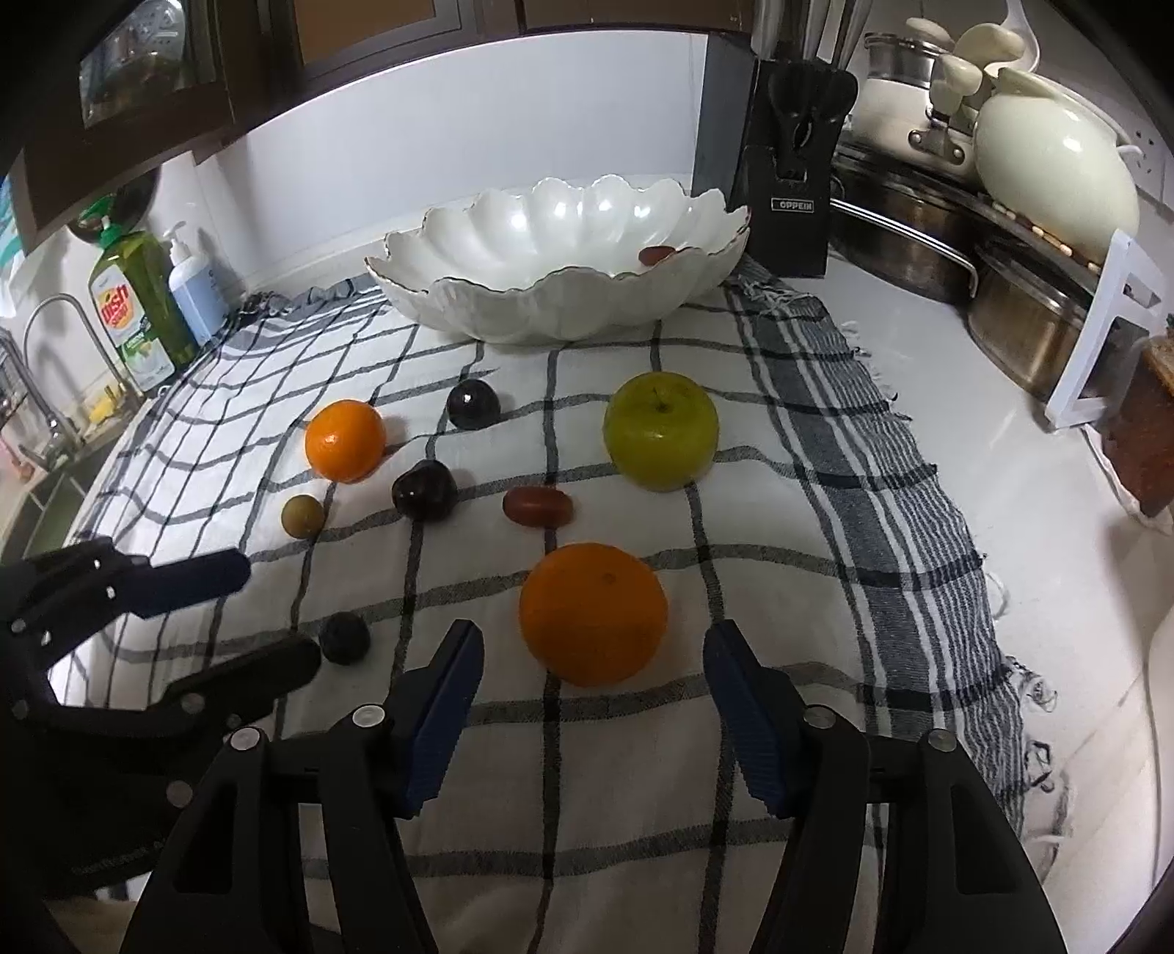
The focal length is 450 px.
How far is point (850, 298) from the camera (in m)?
0.311
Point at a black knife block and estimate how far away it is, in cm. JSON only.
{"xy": [748, 157], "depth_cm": 26.2}
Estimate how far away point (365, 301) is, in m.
0.382
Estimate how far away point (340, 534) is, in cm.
19.4
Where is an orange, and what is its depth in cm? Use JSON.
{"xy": [593, 610], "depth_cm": 12.6}
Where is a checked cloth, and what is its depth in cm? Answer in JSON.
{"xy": [593, 820], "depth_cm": 11.4}
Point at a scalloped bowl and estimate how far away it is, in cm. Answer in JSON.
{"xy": [544, 263], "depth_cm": 36.1}
